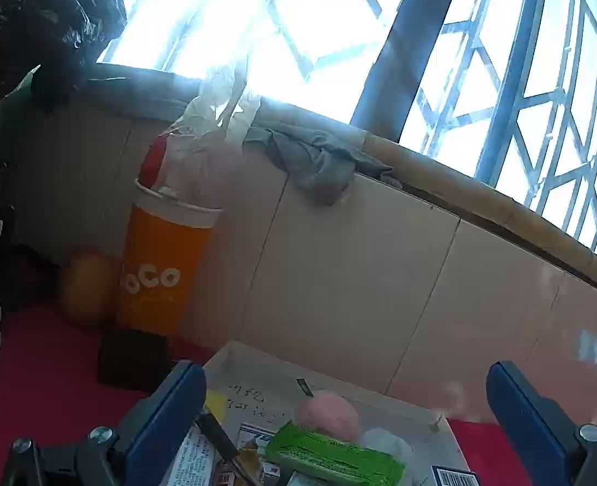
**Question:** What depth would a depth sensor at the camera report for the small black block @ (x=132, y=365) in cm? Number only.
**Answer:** 24.8

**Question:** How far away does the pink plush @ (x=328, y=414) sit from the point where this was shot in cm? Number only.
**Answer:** 23.2

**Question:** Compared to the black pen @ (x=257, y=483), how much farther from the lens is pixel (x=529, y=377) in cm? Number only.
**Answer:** 22.9

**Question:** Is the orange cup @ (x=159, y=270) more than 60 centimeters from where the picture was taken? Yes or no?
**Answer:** No.

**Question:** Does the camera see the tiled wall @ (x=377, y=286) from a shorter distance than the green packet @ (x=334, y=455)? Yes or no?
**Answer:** No.

